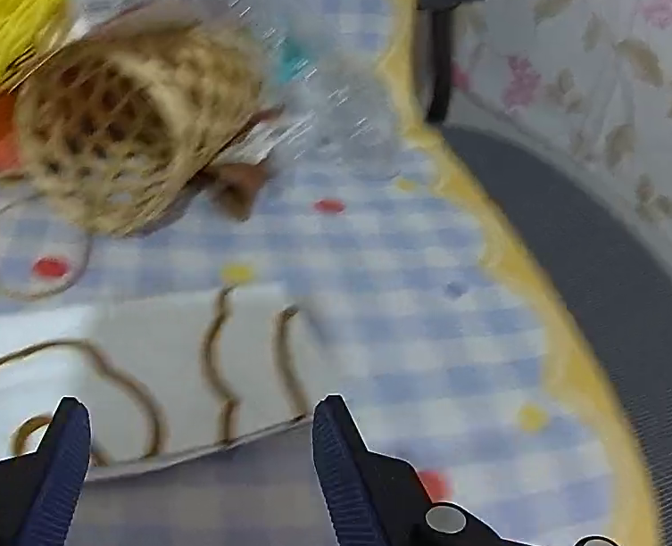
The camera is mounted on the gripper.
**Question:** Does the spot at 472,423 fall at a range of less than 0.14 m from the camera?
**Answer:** no

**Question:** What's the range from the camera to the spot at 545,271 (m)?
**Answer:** Roughly 0.27 m.

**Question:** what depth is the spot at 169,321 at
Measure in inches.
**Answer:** Roughly 8 in from the viewpoint.

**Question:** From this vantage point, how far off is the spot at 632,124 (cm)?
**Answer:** It's about 44 cm away.

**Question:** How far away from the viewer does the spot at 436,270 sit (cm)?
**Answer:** Estimated at 26 cm.

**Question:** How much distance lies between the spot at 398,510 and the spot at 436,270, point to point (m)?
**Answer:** ~0.19 m

